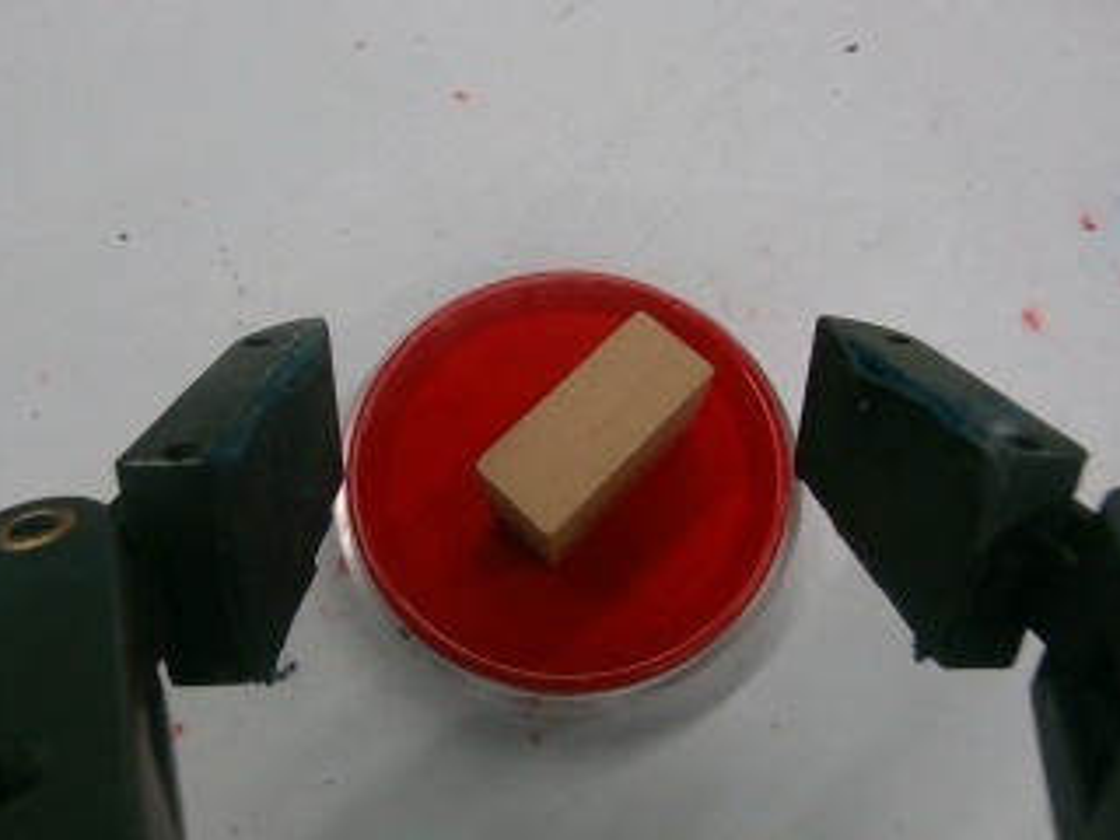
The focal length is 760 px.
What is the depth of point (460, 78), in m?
0.185
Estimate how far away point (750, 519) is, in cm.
12.6
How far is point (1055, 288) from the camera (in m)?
0.157
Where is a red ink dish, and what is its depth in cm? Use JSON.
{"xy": [596, 624], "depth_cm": 12.1}
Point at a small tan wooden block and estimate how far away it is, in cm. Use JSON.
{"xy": [600, 428], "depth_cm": 10.9}
